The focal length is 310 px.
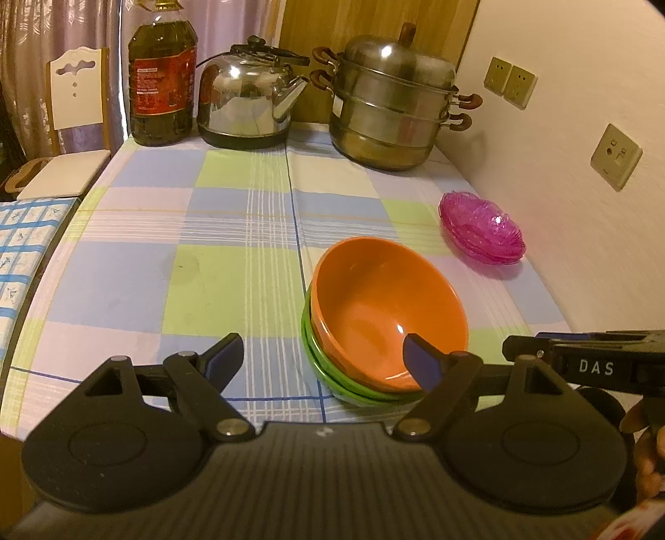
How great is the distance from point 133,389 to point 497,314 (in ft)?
1.596

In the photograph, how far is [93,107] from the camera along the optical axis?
1007 millimetres

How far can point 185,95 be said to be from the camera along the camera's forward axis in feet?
1.827

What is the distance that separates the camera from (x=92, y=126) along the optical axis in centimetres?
129.7

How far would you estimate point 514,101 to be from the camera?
0.543m

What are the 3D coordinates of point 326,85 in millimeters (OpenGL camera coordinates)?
(6, 405, -623)

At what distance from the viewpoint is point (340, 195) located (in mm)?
570

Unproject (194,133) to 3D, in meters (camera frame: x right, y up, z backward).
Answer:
(-0.311, 0.313, -0.655)

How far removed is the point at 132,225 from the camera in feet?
1.373

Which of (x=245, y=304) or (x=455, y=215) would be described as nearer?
(x=245, y=304)

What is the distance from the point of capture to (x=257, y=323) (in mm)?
356

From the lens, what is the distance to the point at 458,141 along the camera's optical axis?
2.538ft

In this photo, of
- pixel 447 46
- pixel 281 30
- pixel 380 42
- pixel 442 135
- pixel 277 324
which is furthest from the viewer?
pixel 442 135

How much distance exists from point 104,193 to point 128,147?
0.187 m

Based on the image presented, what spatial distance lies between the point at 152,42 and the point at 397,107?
0.515m

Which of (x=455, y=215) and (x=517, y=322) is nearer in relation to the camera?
(x=517, y=322)

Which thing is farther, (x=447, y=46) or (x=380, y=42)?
(x=447, y=46)

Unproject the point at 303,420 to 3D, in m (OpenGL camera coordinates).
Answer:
(-0.021, -0.159, -0.287)

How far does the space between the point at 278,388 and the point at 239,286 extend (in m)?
0.145

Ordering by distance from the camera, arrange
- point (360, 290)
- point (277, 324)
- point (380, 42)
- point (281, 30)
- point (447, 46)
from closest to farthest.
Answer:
point (360, 290) → point (277, 324) → point (380, 42) → point (281, 30) → point (447, 46)

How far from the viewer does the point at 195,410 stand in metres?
0.065

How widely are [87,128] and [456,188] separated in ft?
6.314

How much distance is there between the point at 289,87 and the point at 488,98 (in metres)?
0.499
